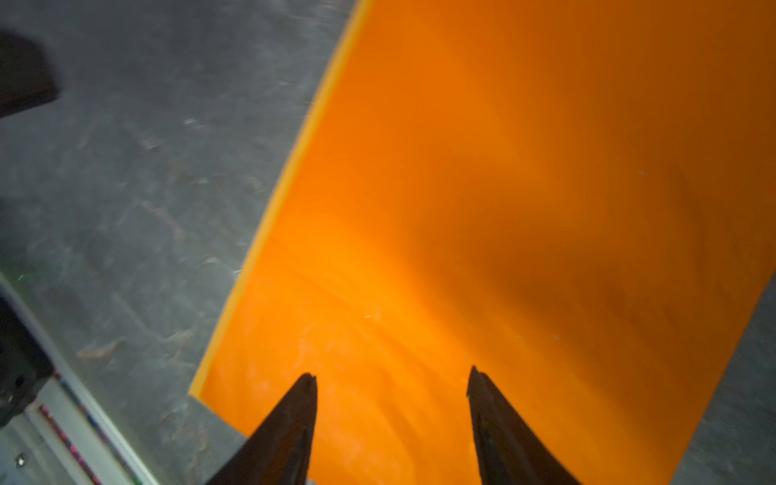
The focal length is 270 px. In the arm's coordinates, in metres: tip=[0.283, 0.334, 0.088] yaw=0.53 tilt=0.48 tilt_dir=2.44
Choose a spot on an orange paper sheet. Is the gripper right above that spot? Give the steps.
Orange paper sheet: at (503, 168)
Spot straight below the gripper: (410, 313)
Error right in the image: about 0.059 m
Error up in the image: about 0.088 m
Image right, in the arm's axes = (cos(yaw), sin(yaw)) = (cos(0.53), sin(0.53)) = (0.863, 0.506)
Image up, in the arm's axes = (-sin(yaw), cos(yaw)) = (-0.506, 0.863)
Move = error right * image right + error up * image up = 0.059 * (0.863, 0.506) + 0.088 * (-0.506, 0.863) = (0.006, 0.106) m
Target = tip + move = (0.283, 0.334) + (0.006, 0.106) = (0.289, 0.440) m
Length of the move = sqrt(0.006^2 + 0.106^2) = 0.106 m
Lined up (within 0.02 m)? 0.106 >= 0.02, so no
